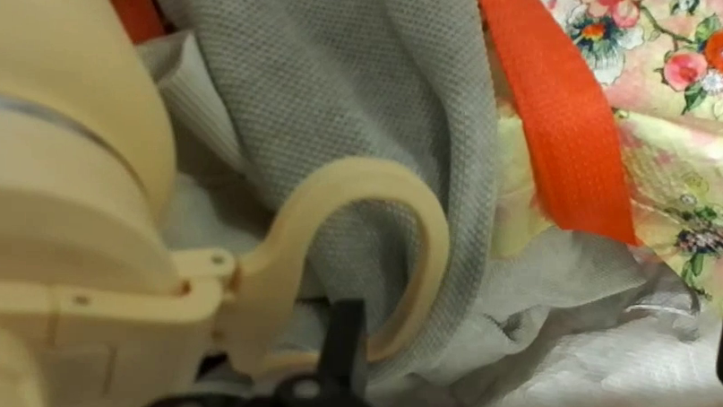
How far away does the point at column 67, row 217 sit from the point where this was shot (inches)? Roughly is fine.
4
For this image, determine the depth of the point at column 258, row 42. Use inches. Roughly is fine.
9
What's the distance from my viewpoint to the point at column 690, row 248 (inches)? Roughly is fine.
11
From this vantage point, how far off is the point at column 658, row 151 (inches)? Roughly is fine.
9
Length of the straight line joining the point at column 67, row 217 and the point at column 658, row 151 (inches)? Roughly is fine.
8
